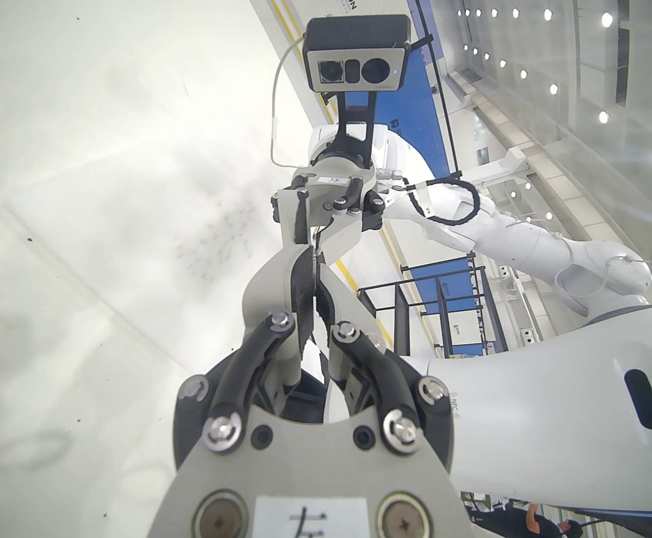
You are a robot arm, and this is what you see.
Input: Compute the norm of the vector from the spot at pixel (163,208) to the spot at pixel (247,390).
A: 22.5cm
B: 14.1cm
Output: A
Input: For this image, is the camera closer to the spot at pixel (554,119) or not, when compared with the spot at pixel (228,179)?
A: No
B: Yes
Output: A
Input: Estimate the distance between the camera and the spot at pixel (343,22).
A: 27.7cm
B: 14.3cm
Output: B
